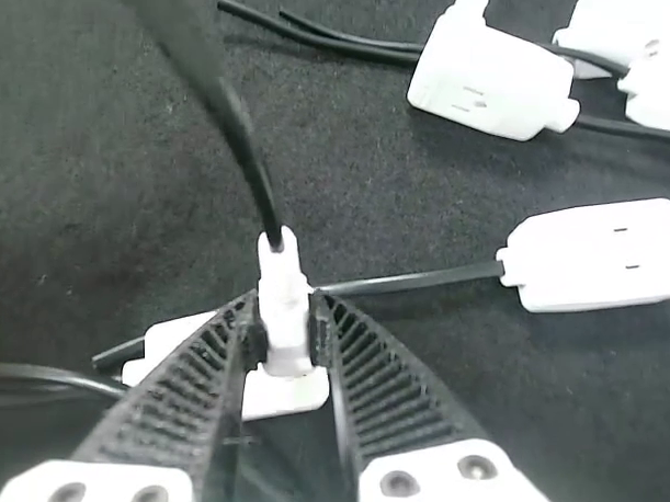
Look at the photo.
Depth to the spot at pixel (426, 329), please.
6.3 inches, roughly.
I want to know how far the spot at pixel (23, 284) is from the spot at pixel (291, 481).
The distance is about 4.1 inches.
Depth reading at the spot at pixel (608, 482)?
The camera is 5.9 inches from the spot at pixel (608, 482).
